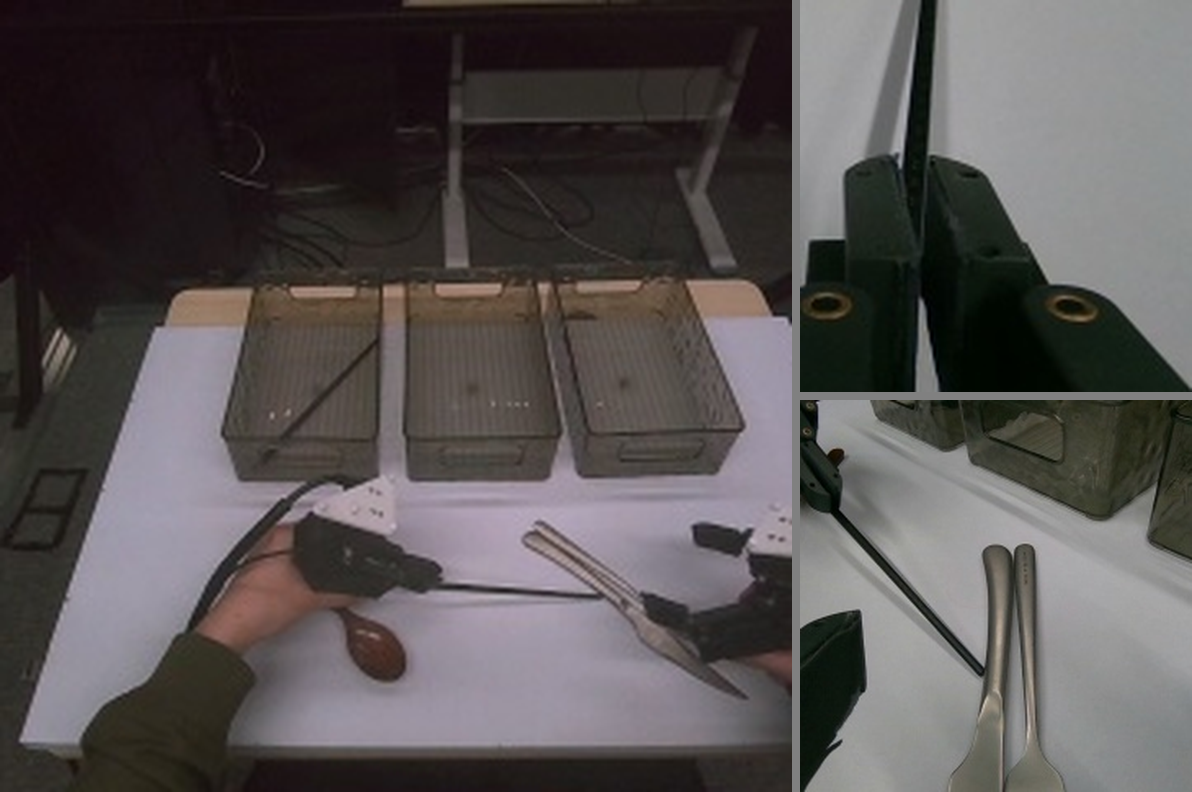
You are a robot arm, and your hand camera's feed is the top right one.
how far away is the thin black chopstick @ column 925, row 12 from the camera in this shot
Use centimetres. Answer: It's about 18.1 centimeters away.
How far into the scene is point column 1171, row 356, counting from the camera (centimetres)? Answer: 14.7 centimeters.
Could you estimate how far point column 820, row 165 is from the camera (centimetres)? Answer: Close to 14.6 centimeters.
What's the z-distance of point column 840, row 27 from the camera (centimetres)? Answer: Around 17.0 centimeters.
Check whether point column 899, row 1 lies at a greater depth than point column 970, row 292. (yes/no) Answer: Yes.
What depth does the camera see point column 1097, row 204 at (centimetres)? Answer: 16.3 centimeters from the camera.
